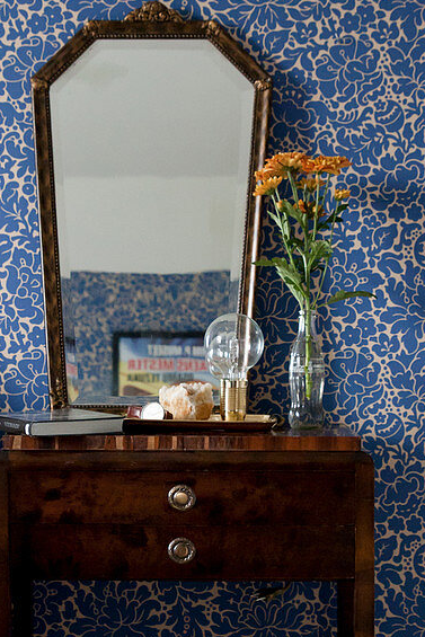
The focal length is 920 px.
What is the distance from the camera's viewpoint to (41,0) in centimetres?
210

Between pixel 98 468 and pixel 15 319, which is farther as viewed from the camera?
pixel 15 319

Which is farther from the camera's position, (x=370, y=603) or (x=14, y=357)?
(x=14, y=357)

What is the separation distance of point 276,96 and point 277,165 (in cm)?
26

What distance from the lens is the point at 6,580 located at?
164cm

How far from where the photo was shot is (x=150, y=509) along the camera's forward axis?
5.47ft

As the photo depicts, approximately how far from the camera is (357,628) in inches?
65.9

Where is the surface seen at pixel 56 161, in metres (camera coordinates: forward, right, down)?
(2.08, -0.35, -0.35)

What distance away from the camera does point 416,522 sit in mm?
2098

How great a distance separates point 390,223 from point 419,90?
31 centimetres

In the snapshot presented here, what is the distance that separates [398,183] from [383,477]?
67cm

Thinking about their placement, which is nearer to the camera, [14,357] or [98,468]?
[98,468]

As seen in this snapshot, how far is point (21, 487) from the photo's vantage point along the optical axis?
1.65 metres

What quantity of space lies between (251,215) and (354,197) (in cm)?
24

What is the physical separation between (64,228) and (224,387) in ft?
1.77

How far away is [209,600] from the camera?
6.76 ft

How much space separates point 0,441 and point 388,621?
97 cm

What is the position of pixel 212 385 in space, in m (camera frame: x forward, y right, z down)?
(2.00, 0.00, 0.14)

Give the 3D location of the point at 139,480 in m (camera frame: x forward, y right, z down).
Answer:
(1.67, -0.13, 0.30)

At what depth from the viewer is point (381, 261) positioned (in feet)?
6.98

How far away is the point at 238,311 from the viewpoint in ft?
6.85
